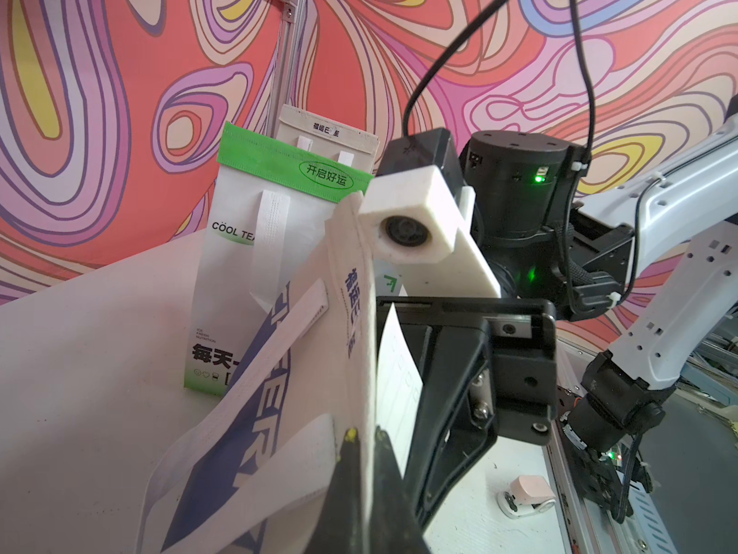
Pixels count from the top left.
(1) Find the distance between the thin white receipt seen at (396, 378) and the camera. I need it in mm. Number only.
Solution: 118
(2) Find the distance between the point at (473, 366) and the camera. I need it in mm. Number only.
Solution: 139
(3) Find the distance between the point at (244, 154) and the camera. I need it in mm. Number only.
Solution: 275
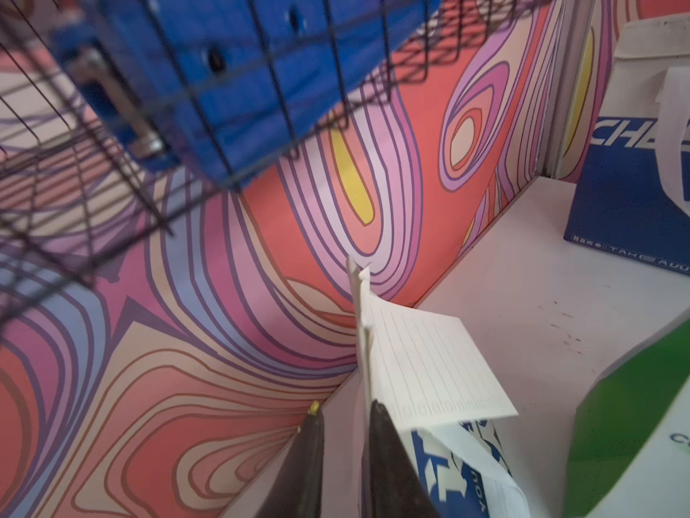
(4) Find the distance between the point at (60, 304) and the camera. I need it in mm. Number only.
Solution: 197
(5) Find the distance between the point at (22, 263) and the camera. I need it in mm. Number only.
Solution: 178
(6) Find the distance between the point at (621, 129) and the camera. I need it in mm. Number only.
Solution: 348
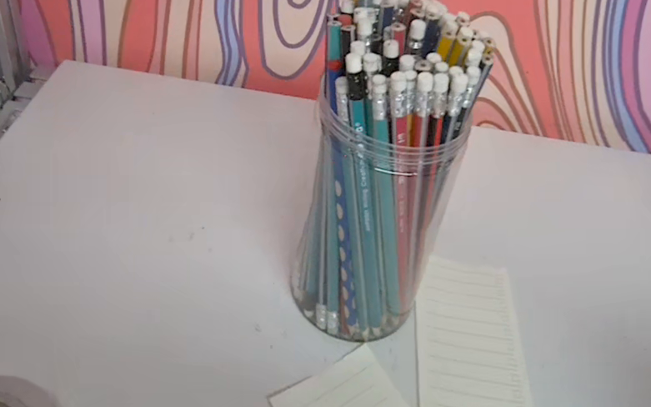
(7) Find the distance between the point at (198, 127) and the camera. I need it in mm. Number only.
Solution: 489
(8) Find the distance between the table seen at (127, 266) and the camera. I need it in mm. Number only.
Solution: 382
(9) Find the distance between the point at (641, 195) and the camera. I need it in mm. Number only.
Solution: 512
